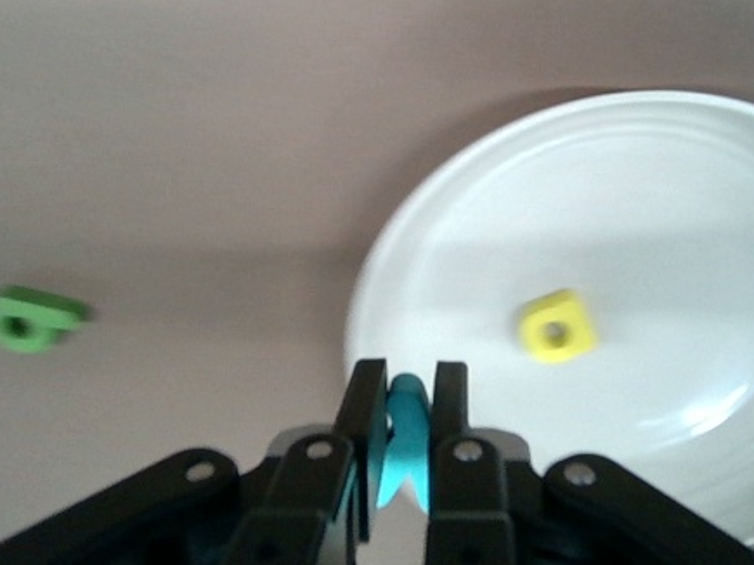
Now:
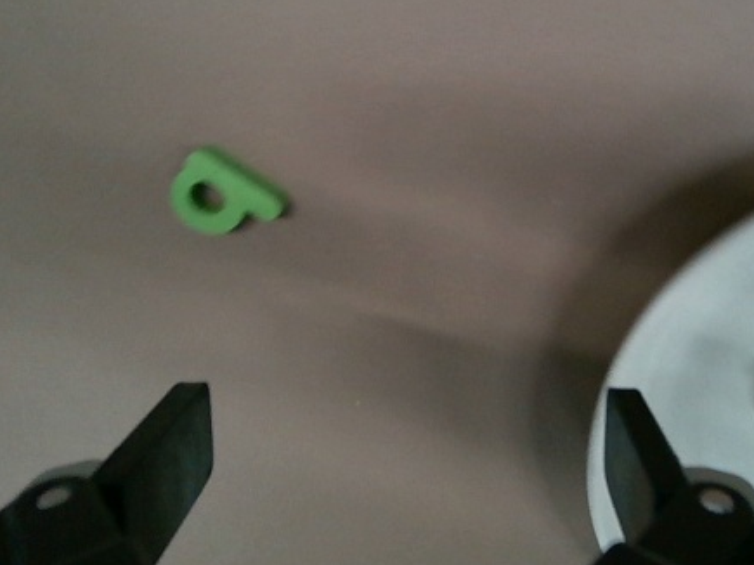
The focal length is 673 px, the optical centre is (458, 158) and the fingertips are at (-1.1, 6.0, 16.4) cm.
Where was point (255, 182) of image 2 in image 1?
[52, 304]
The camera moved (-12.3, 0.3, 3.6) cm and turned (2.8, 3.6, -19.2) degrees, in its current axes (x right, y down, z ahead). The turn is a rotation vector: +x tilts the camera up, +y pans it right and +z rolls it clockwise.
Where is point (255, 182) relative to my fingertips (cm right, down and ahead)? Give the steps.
In image 1: (52, 304)
Lens distortion: small
Without the rotation = (52, 304) rotated by (-2.8, -3.6, 19.2) degrees = (-43, 188)
Shift in x = -43 − 255 = -298 px
Pixels from centre = -43 − 458 = -501 px
Depth = (focal length × move right − pixels from centre × move ahead) ÷ shift = (673 × (-12.3) − (-501) × 3.6) ÷ (-298) = (-8277.9 − (-1803.6)) ÷ (-298) = -6474.3 ÷ (-298) = 21.7 cm
Right of the camera = (x − centre x) × depth ÷ focal length = (255 − 458) × 21.7 ÷ 673 = -6.5 cm
Down from the camera = (y − centre y) × depth ÷ focal length = (182 − 158) × 21.7 ÷ 673 = 0.8 cm
From the fingertips = (right, down, depth) − fingertips = (-6.5, 0.8, 21.7) − (-1.1, 6.0, 16.4) = (-5.4, -5.2, 5.3) cm
Between the fingers? no
